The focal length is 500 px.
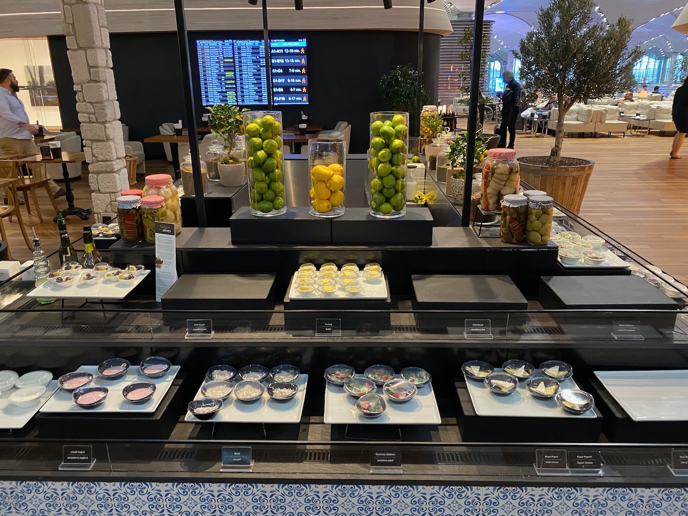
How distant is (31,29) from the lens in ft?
29.4

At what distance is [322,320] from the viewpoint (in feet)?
5.74

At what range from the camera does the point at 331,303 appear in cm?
183

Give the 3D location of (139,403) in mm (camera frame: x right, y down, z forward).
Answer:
(-682, 485, 1661)

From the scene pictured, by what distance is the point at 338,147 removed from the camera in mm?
2074

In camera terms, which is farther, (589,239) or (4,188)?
(4,188)

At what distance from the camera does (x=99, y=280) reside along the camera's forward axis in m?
2.01

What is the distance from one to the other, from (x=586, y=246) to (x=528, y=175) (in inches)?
126

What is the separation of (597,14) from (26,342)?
871 inches

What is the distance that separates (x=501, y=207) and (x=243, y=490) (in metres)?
1.54

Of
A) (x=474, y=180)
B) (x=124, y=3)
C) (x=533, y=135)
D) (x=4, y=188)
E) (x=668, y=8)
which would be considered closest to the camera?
(x=474, y=180)

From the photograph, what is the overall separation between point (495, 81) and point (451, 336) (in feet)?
91.5

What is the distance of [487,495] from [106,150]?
17.1ft

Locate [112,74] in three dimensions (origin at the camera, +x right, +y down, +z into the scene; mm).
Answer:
(-2498, -1981, 5371)

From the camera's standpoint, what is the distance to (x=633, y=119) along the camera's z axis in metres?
13.8

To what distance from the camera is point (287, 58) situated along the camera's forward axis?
9109 millimetres

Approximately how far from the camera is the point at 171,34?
945cm

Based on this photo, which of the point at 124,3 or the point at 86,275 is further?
the point at 124,3

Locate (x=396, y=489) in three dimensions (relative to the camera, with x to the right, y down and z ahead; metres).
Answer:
(0.16, 0.71, 1.52)

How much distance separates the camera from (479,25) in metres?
2.01

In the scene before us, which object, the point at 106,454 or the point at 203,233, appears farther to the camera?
the point at 203,233

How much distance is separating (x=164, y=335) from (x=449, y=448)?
41.6 inches

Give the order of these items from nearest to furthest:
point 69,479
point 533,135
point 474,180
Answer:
point 69,479
point 474,180
point 533,135
